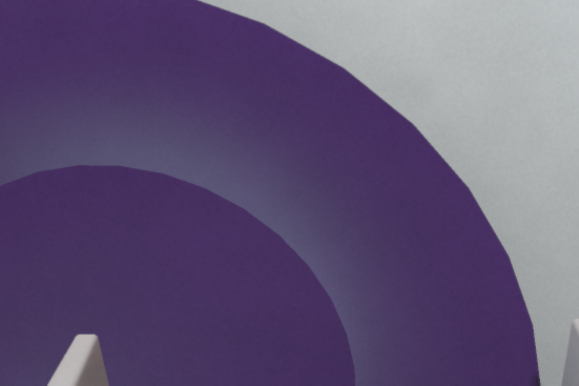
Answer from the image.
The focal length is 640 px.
sideways and up-down TCP shift to the spot at [11, 34] ... Left 8.5 cm, then up 4.3 cm.
Euclidean distance to the spot at [115, 188] from fingertips ... 10.2 cm.
the plate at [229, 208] offset from gripper (L/R) ... Left 3.1 cm.
forward reach from fingertips to the plate ... 7.4 cm.
